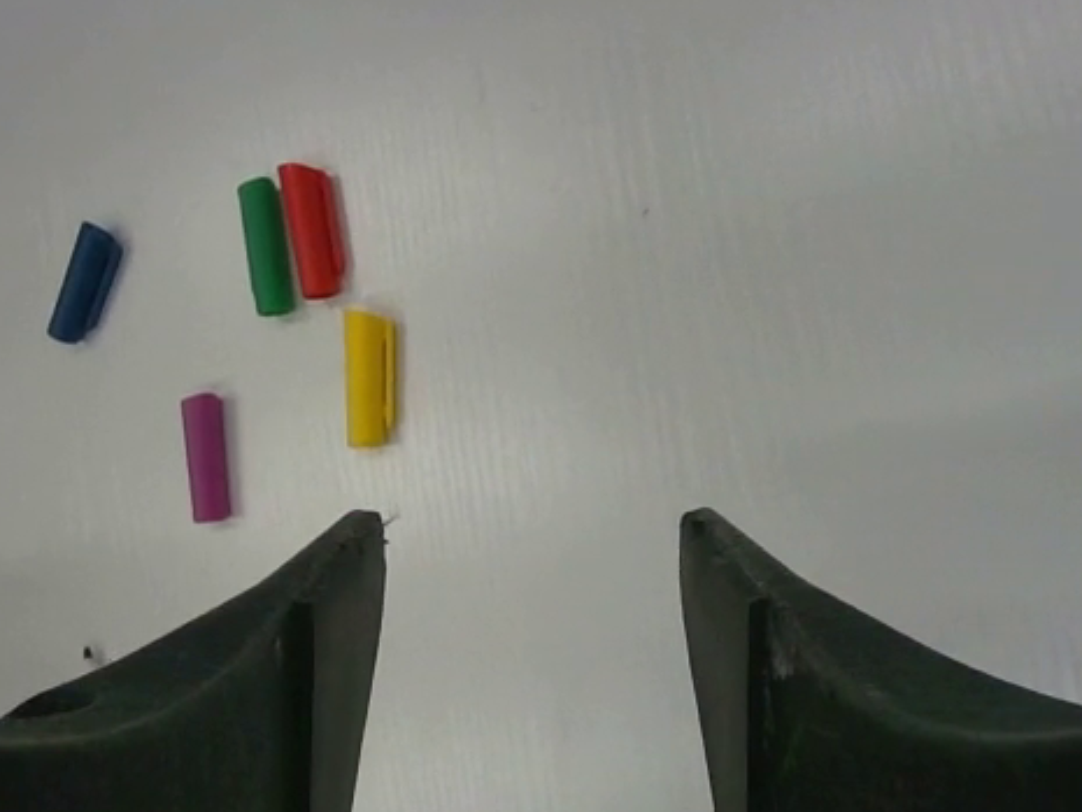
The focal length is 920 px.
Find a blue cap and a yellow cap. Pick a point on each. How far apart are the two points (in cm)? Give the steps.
Blue cap: pixel (82, 280), depth ≈ 31.0 cm
Yellow cap: pixel (371, 380), depth ≈ 27.1 cm
Gap in the image plane ≈ 11.2 cm
Depth gap = 31.0 - 27.1 = 3.9 cm
Total distance = √(gap in the image plane² + depth gap²) = √(11.2² + 3.9²) = 11.9 cm
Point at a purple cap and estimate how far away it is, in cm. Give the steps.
Location: (208, 457)
Edges: (202, 394), (212, 522)
Size in the image = √((212 - 202)² + (522 - 394)²) = 128 px
Physical size ≈ 4.1 cm
Depth = focal length × physical size / size in the image = 920 × 4.1 / 128 = 29.5 cm
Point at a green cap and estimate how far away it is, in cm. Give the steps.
Location: (261, 247)
Edges: (256, 177), (277, 315)
Size in the image = √((277 - 256)² + (315 - 177)²) = 140 px
Physical size ≈ 4.3 cm
Depth = focal length × physical size / size in the image = 920 × 4.3 / 140 = 28.3 cm
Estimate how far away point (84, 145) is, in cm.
31.8
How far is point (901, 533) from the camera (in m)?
0.226
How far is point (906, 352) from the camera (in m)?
0.224
